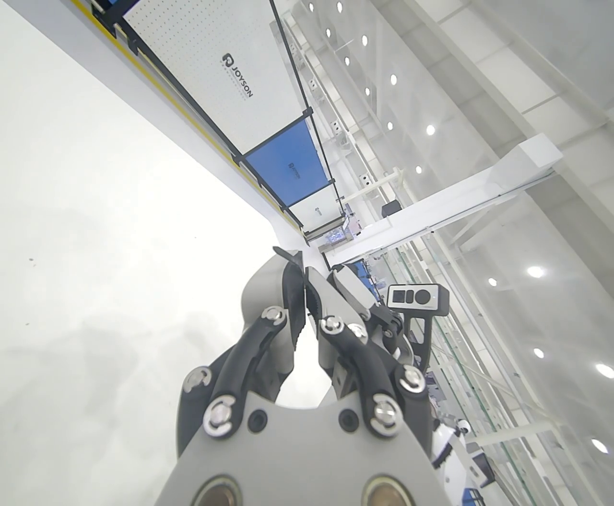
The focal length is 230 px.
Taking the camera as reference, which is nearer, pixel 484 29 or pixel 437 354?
pixel 484 29

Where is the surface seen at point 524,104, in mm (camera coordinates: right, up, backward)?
(2981, 2212, -2809)

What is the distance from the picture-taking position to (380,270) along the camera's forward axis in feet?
17.157

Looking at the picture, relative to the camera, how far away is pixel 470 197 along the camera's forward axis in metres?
3.208

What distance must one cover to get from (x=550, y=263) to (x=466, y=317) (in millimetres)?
2249

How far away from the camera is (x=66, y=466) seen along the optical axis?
13.0 centimetres

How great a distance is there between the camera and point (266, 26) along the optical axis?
4.902 feet

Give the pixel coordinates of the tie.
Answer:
(288, 254)

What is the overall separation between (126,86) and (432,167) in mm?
5100

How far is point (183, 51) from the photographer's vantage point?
147.6cm

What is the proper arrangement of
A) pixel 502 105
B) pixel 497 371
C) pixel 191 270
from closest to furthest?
pixel 191 270 < pixel 502 105 < pixel 497 371

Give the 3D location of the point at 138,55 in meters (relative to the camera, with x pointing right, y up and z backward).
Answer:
(-1.139, 1.457, -1.439)

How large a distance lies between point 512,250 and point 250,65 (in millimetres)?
4788

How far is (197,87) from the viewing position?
171.0 cm

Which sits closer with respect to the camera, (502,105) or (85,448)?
(85,448)

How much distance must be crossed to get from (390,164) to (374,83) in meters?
1.850

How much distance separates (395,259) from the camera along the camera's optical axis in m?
5.356

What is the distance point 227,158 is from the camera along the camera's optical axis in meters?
2.276
